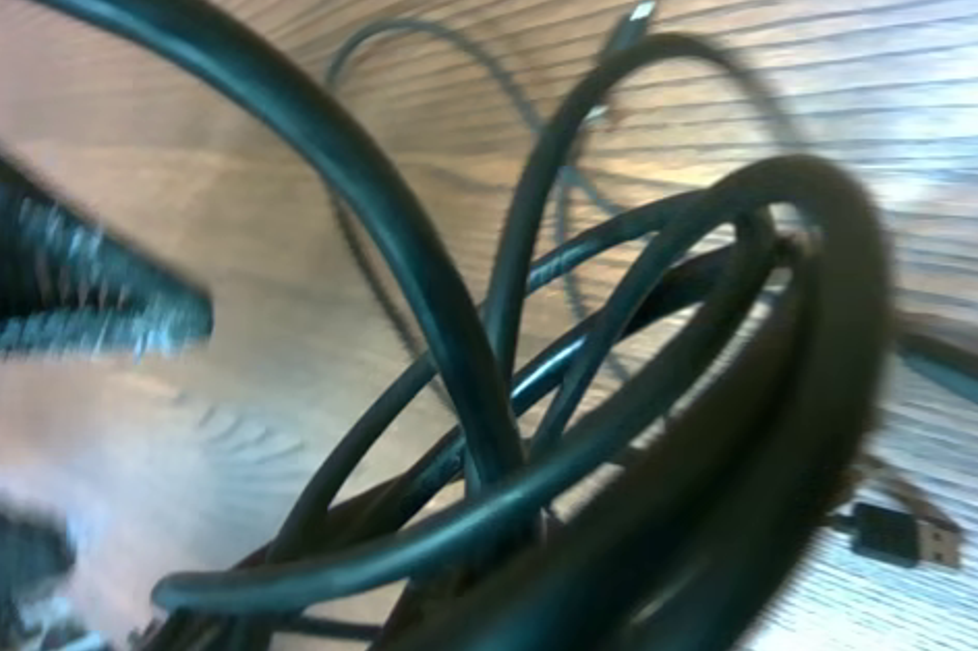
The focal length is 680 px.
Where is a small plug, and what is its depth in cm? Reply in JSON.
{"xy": [906, 542], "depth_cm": 20.3}
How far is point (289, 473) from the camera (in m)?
0.40
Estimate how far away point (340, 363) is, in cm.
35.8
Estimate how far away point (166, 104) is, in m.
0.43
